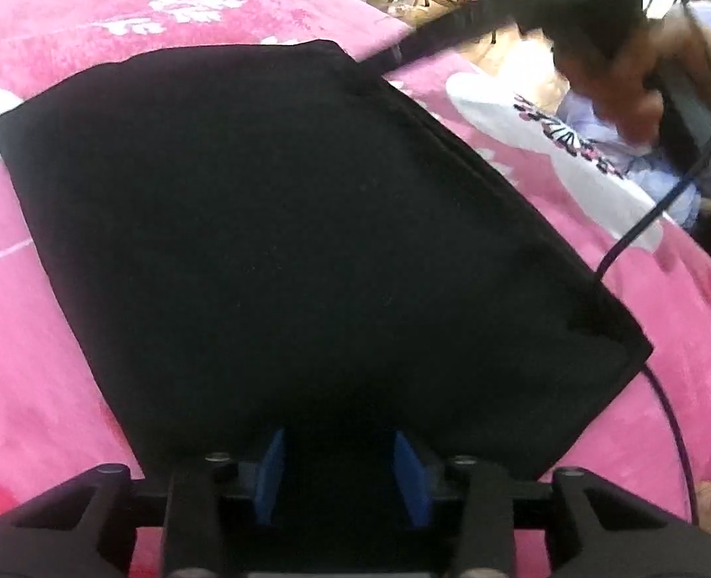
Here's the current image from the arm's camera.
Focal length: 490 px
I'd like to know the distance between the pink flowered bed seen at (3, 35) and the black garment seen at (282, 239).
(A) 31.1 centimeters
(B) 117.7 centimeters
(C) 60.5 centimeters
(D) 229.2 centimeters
(A)
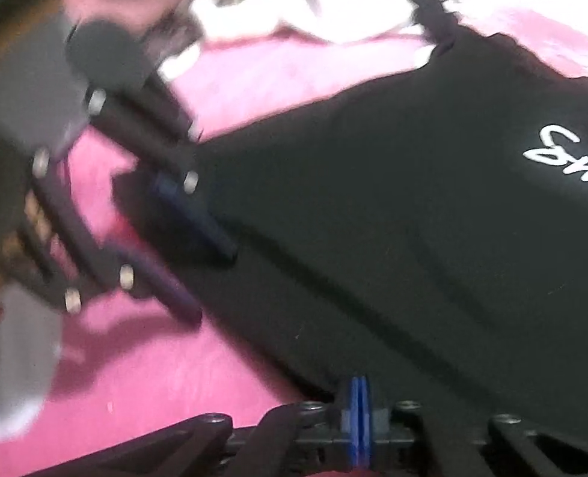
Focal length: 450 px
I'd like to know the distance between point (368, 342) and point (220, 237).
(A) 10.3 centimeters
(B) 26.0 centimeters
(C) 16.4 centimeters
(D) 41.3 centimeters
(A)
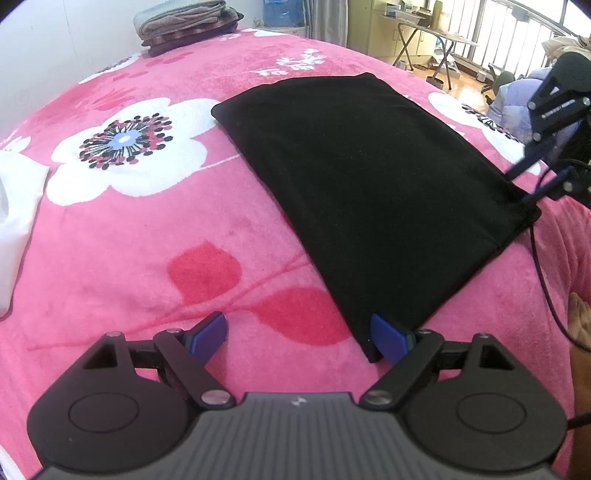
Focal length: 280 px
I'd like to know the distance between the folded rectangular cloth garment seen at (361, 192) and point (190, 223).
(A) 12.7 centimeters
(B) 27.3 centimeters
(A)
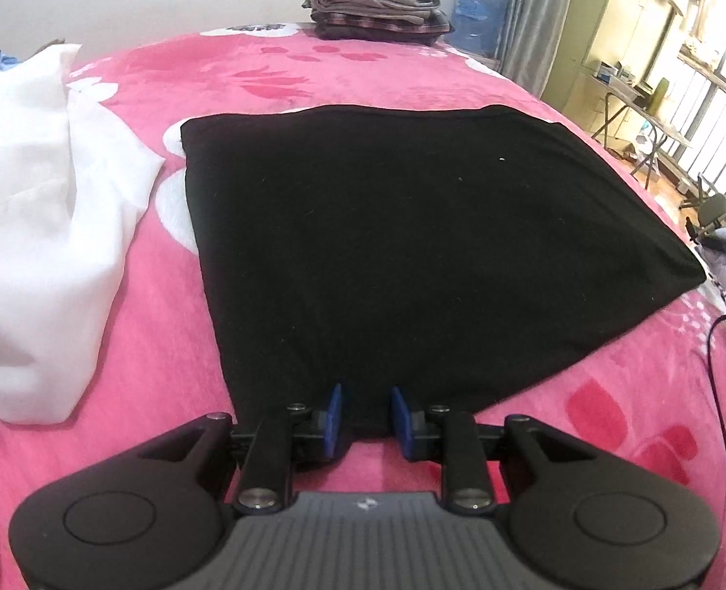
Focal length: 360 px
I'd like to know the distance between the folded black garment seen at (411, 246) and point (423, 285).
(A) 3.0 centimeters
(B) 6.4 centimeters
(A)
